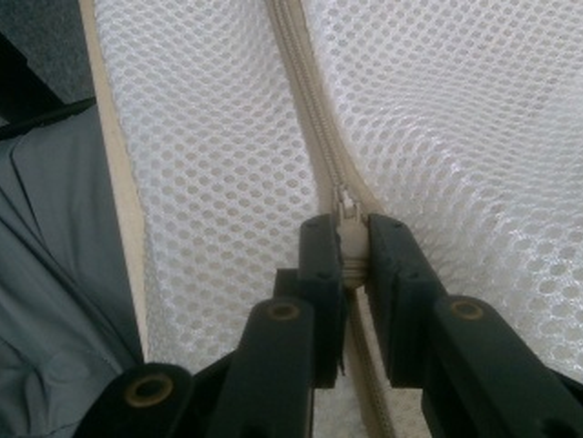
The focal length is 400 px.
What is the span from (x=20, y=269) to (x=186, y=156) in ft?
0.526

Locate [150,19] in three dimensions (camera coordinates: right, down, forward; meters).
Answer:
(-0.046, -0.066, 0.132)

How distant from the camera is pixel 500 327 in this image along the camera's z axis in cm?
6.0

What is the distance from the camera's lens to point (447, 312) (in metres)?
0.064

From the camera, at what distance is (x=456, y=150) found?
0.128 m

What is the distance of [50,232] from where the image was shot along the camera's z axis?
21.9 centimetres

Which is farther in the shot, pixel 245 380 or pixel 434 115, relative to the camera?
pixel 434 115

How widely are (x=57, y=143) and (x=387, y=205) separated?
0.667 feet

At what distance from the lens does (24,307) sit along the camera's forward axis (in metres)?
0.205

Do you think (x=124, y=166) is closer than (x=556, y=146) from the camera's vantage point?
No

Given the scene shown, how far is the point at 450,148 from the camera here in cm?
12.8

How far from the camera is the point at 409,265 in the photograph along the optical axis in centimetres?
7.4

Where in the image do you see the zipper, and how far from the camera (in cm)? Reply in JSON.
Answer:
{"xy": [310, 101], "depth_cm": 10.7}

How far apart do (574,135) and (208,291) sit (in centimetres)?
12.9

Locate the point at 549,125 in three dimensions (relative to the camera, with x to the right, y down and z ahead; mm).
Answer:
(90, -33, 133)

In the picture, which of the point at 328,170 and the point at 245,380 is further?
the point at 328,170

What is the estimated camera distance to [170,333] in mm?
99

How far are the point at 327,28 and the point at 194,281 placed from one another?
8.2cm
